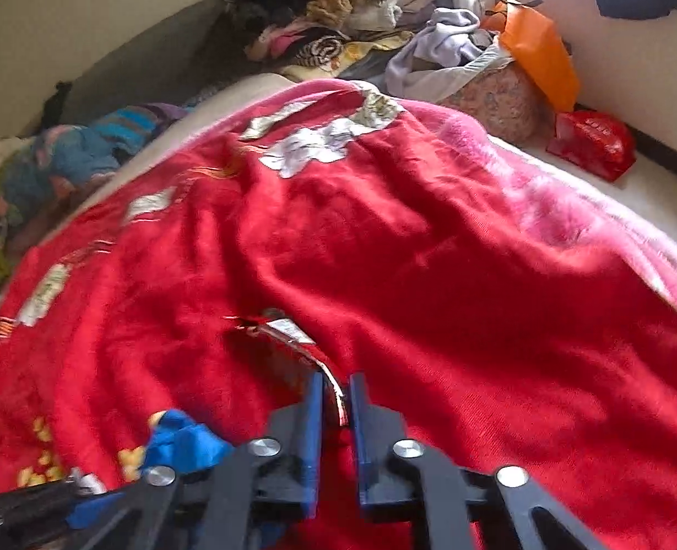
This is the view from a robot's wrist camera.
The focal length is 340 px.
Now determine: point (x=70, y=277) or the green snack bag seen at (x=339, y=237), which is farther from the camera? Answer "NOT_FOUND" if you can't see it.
NOT_FOUND
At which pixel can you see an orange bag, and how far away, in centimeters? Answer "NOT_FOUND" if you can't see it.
(x=536, y=53), 83 cm
